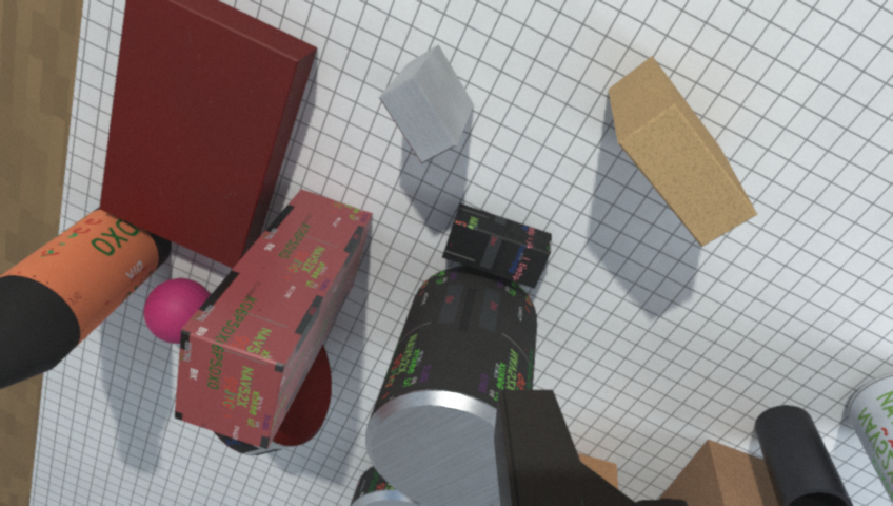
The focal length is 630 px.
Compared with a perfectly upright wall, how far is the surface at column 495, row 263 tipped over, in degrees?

90

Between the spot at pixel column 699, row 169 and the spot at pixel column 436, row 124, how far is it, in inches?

4.1

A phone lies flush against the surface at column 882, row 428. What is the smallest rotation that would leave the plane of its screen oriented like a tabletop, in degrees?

90

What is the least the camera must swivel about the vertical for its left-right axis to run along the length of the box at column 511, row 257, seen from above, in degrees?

16

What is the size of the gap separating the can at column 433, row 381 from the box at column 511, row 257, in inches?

0.3

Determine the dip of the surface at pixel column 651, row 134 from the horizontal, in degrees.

0

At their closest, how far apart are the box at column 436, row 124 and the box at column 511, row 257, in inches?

1.8

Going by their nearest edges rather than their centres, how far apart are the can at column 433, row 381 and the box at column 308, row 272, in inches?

1.4

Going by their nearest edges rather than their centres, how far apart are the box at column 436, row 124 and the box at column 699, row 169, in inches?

2.5

